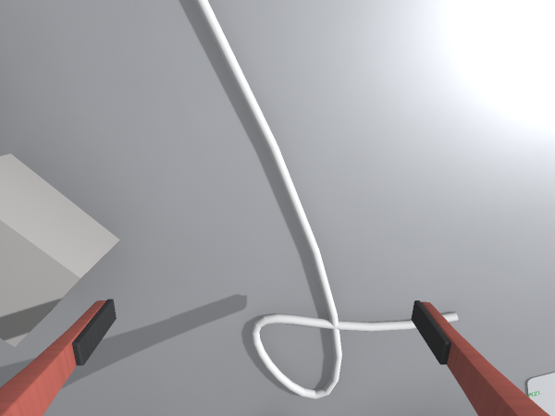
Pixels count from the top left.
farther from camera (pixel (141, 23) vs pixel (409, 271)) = pixel (409, 271)
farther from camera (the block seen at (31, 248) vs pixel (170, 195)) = pixel (170, 195)
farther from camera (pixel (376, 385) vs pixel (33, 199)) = pixel (376, 385)
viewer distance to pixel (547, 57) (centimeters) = 13
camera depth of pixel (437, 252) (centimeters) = 16
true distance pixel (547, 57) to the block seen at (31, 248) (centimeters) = 21
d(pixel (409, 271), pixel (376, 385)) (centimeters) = 8
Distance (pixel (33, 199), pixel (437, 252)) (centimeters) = 18
